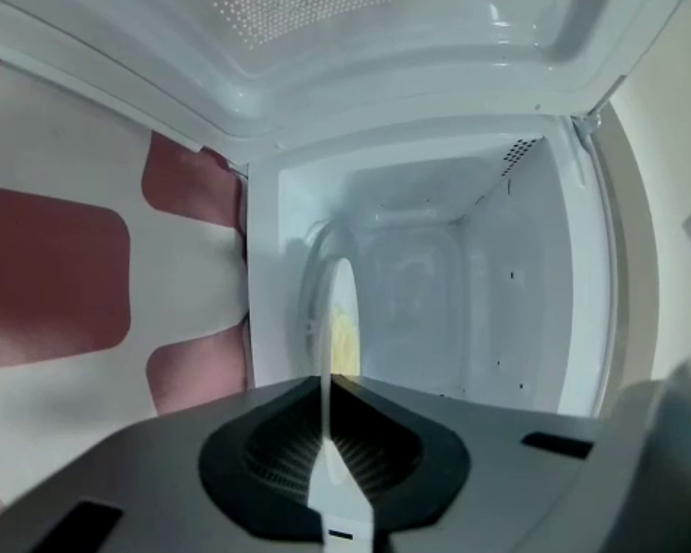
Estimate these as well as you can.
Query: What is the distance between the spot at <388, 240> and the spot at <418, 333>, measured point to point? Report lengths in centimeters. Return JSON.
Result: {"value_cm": 16.4}
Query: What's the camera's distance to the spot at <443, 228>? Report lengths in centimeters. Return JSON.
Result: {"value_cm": 34.4}
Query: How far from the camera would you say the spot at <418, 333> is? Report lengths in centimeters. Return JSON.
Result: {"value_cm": 35.9}
